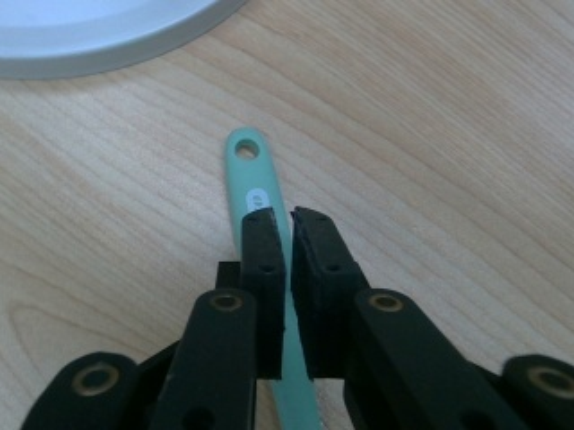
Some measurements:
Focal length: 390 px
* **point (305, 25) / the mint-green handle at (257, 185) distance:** 7 centimeters.
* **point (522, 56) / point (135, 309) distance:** 17 centimeters.
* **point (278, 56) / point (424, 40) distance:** 6 centimeters.
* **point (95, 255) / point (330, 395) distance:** 8 centimeters.
